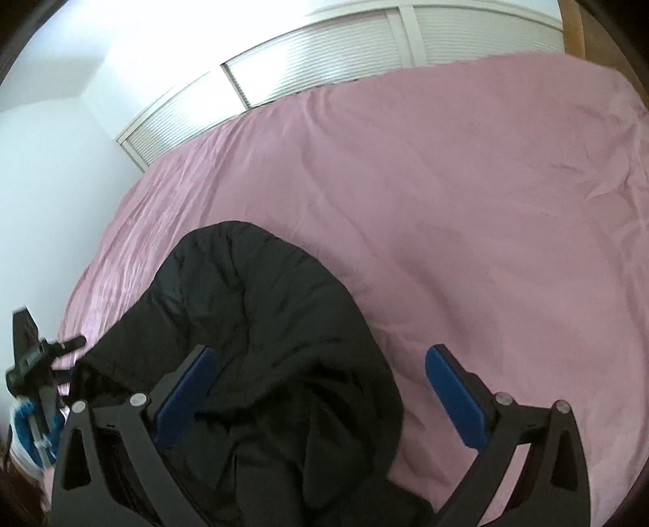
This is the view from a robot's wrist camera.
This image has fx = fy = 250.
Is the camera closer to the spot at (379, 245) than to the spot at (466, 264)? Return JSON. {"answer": false}
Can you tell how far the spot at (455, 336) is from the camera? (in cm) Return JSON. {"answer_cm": 19.0}
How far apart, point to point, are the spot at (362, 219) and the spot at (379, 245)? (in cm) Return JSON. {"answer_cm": 4.7}
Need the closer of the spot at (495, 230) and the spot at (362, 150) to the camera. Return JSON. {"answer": "spot at (495, 230)"}
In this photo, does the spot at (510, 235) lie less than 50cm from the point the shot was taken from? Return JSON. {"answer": true}
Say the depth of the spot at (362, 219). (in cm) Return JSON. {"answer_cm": 28.8}
